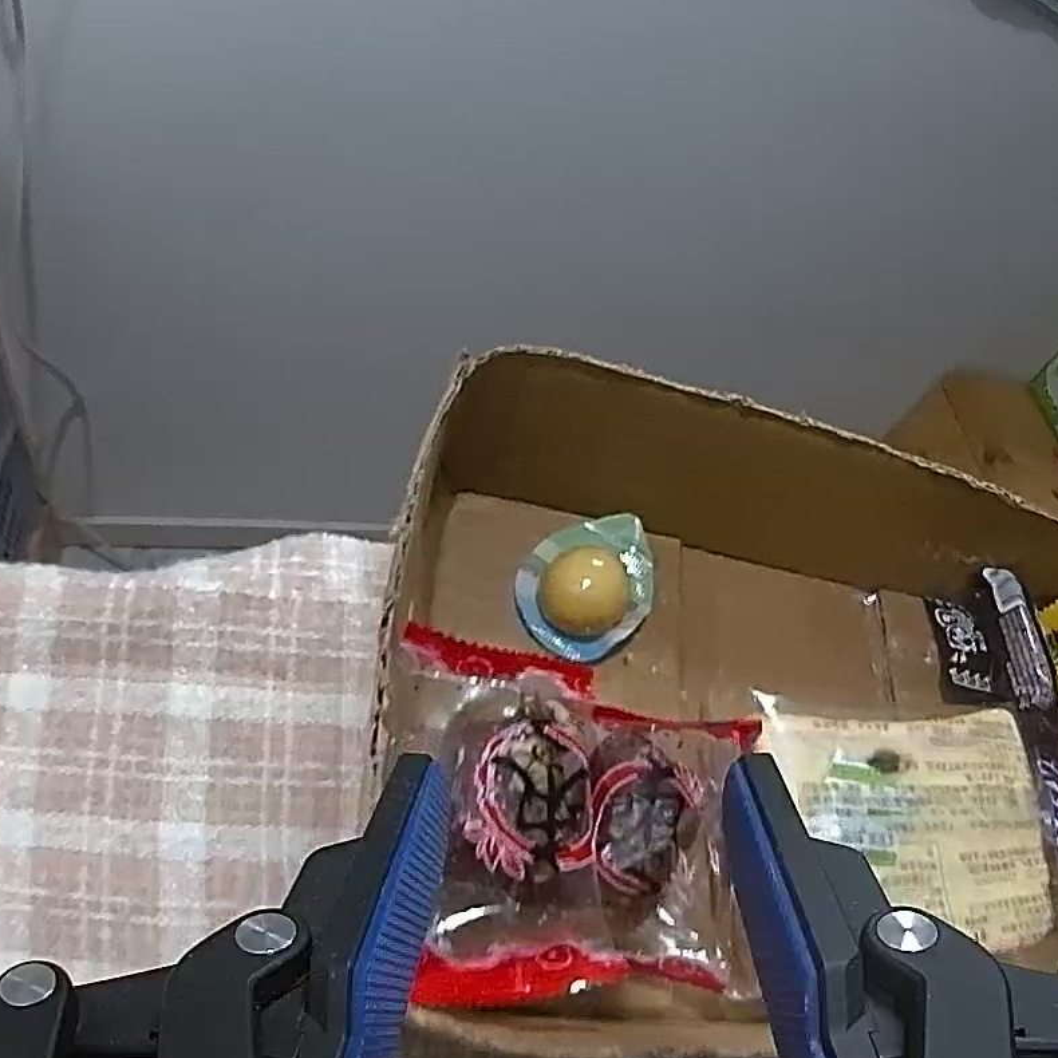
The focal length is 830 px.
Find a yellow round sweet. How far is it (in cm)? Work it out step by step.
Pixel: (583, 595)
Edges: (543, 613), (626, 571)
Size in pixels = sqrt((626 - 543)^2 + (613 - 571)^2) = 93 px
Real size ≈ 2.6 cm
Depth = focal length * real size / size in pixels = 830 * 2.6 / 93 = 23.2 cm
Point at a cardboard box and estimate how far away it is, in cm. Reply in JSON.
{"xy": [805, 540], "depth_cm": 27.4}
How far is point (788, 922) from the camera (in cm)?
8.0
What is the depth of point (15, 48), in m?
0.370
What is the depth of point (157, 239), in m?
0.547
